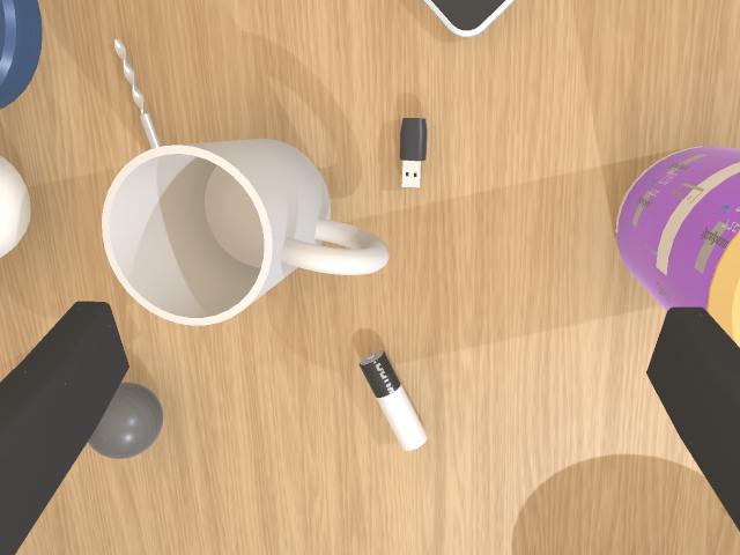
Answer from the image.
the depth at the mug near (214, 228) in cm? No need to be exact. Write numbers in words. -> thirty centimetres
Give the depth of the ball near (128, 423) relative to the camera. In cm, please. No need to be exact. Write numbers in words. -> thirty centimetres
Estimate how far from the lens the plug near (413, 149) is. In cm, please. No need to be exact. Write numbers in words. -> twenty-six centimetres
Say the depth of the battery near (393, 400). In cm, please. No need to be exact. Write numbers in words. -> twenty-nine centimetres
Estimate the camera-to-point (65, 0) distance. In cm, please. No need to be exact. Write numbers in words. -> twenty-eight centimetres
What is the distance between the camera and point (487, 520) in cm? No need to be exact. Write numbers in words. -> thirty-one centimetres
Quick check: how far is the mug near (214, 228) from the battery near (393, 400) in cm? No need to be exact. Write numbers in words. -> twelve centimetres
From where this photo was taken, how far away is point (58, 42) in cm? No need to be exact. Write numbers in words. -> twenty-nine centimetres
